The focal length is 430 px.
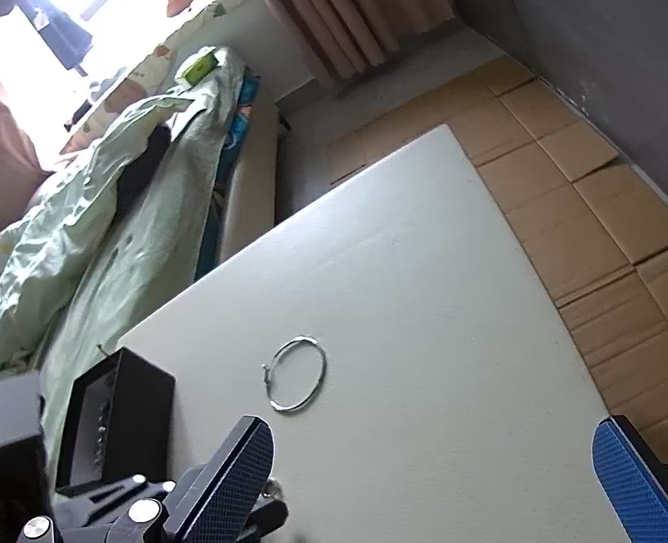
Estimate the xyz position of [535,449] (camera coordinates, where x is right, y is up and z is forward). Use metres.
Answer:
(0.082, -0.075, 0.156)

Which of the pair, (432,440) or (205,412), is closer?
(432,440)

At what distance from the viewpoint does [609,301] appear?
0.585 meters

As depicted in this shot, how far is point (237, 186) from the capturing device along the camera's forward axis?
101.5 centimetres

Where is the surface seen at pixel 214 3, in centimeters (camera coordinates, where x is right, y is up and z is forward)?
(-52.9, 104.4, 142.5)

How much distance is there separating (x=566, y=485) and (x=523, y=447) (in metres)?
0.027

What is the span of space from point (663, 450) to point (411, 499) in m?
0.479

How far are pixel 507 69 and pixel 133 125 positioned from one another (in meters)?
1.044

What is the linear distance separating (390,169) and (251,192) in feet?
2.602

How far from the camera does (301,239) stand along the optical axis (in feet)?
1.171

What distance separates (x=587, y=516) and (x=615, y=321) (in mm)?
554

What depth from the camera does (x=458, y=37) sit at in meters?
1.461

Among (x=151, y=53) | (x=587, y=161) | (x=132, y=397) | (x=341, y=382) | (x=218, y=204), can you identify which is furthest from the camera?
(x=151, y=53)

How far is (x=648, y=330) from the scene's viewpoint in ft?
1.701

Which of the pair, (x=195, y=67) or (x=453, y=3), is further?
(x=453, y=3)

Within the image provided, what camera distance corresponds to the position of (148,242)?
655 mm

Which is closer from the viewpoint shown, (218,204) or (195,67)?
(218,204)

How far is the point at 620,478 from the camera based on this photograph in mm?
76

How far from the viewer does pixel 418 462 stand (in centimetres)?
18.7

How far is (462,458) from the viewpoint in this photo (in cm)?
17.5

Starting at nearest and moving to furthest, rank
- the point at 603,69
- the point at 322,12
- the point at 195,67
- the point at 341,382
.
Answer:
1. the point at 341,382
2. the point at 603,69
3. the point at 195,67
4. the point at 322,12

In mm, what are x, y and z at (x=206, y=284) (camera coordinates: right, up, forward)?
(-126, -11, 413)

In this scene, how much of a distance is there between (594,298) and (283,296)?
20.96 inches
